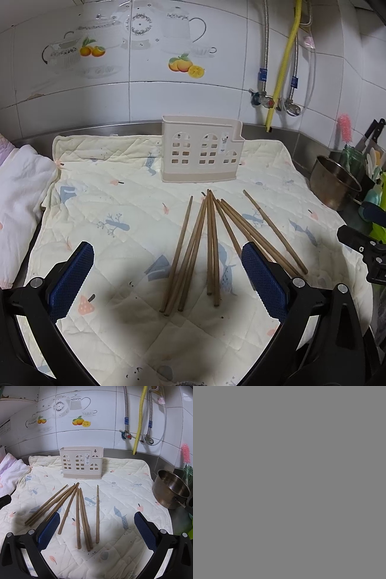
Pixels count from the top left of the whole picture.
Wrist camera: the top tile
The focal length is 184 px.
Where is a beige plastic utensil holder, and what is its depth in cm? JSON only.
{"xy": [199, 153], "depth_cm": 38.9}
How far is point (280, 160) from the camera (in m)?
0.559
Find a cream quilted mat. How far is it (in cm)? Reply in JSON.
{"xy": [118, 208], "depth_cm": 34.4}
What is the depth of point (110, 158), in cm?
45.7
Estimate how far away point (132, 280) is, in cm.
22.6
